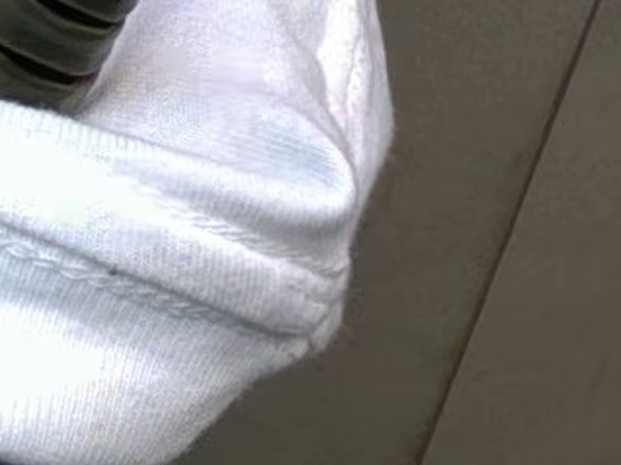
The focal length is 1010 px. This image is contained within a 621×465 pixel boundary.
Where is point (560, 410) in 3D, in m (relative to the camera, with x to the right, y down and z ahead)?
(0.164, 0.116, 0.649)

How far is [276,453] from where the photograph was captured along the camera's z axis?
25.75 inches

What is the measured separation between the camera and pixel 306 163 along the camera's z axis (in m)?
0.110

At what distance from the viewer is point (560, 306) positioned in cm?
61.0

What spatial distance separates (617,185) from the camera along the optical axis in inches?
22.51

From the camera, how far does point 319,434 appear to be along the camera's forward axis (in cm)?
64.9

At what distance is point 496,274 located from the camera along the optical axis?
597 millimetres

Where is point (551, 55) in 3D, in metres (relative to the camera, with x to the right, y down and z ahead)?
(0.130, -0.095, 0.533)

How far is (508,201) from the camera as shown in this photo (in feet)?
1.884

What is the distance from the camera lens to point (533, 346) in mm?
624

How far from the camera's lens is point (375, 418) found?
0.645 metres
